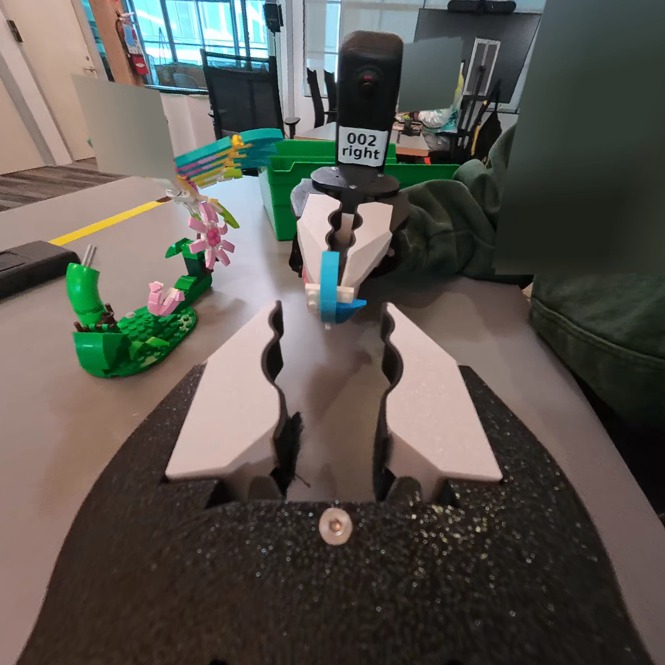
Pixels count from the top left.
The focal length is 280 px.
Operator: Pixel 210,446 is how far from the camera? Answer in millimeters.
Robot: Around 67 mm.
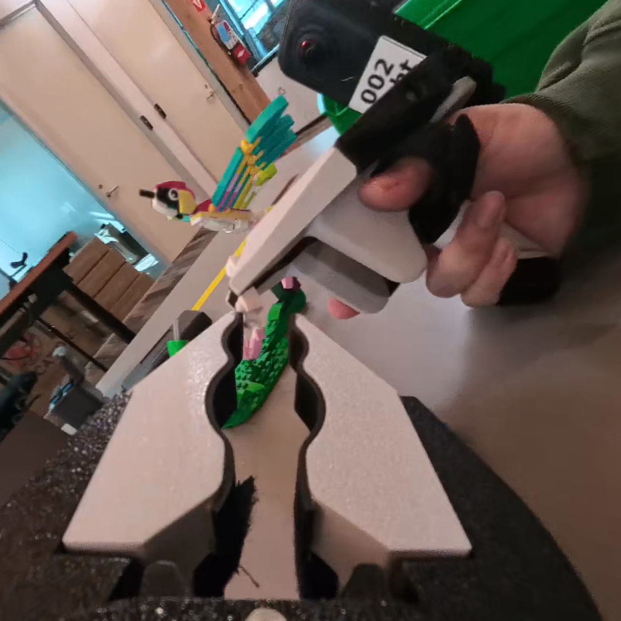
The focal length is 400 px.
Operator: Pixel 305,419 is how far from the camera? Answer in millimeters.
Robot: Around 104 mm.
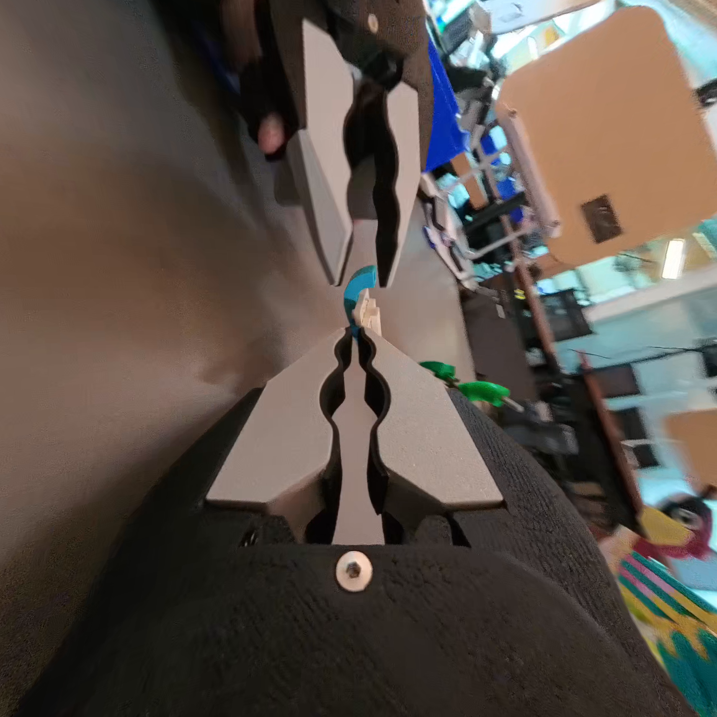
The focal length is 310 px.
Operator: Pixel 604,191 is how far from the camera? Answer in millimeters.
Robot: Around 483 mm.
